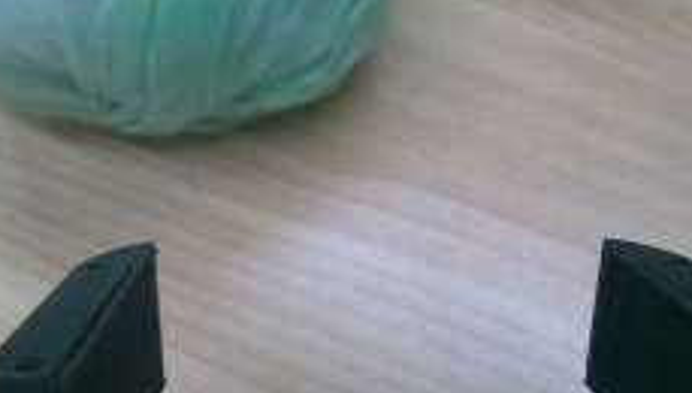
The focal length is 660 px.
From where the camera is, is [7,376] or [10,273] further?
[10,273]

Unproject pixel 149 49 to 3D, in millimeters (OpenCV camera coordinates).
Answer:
(-47, -35, 157)

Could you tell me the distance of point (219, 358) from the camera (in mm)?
166

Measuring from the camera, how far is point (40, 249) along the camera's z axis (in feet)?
0.601

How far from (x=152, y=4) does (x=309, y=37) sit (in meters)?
0.042

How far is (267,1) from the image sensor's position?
16.2 cm

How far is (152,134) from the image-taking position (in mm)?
187

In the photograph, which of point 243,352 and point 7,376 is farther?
point 243,352

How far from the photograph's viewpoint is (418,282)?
0.583ft

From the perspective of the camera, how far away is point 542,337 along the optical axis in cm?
16.9

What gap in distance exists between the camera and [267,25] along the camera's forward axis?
0.166m

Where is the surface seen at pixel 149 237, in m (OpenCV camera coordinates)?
(-0.056, 0.012, 0.185)

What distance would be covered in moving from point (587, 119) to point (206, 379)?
138 millimetres

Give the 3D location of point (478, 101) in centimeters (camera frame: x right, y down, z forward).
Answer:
(4.2, -3.0, 21.2)

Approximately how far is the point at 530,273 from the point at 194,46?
0.105m

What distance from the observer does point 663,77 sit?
8.56 inches

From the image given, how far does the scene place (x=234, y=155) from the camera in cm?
20.1

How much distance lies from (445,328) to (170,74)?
0.095 meters

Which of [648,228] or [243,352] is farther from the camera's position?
[648,228]

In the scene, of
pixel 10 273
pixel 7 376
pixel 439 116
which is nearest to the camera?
pixel 7 376

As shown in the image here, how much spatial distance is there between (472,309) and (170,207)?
91 mm

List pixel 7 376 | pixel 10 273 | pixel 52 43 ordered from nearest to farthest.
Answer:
1. pixel 7 376
2. pixel 52 43
3. pixel 10 273

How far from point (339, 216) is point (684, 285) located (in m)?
0.114
